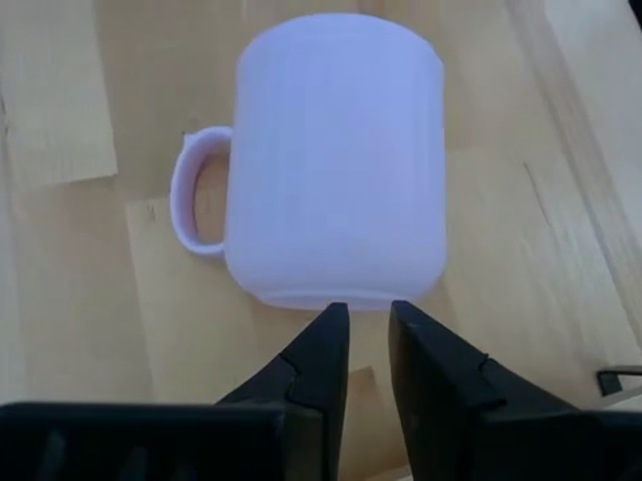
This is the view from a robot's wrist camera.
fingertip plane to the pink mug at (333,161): 38 mm
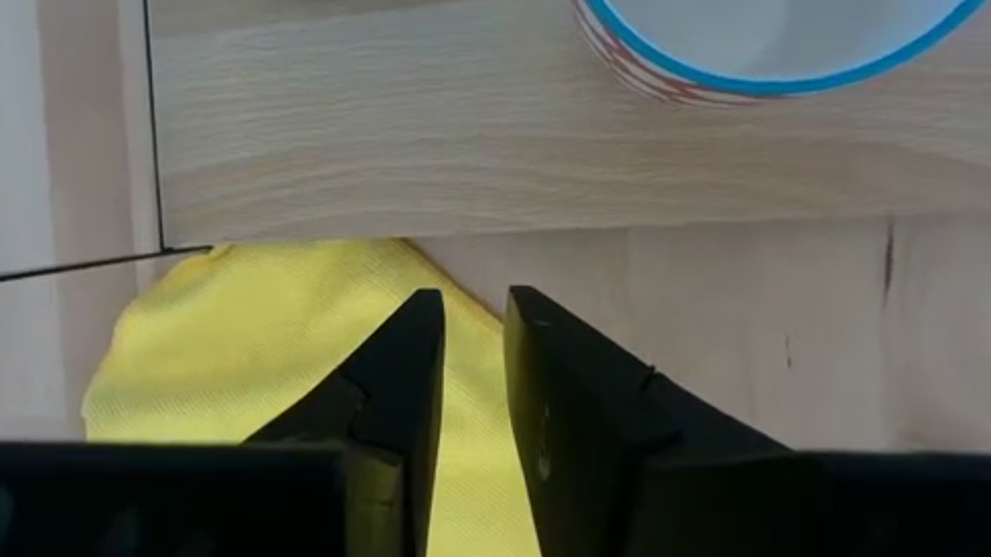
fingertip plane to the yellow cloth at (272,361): 160 mm
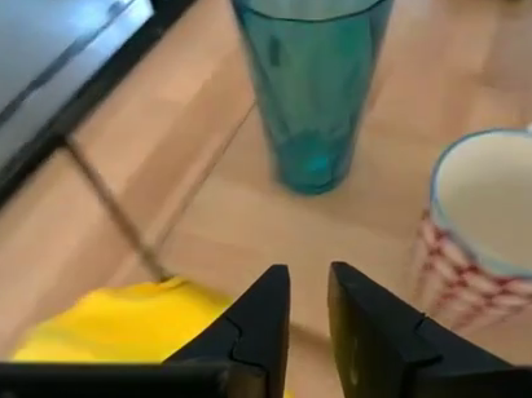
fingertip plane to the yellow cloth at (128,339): 165 mm
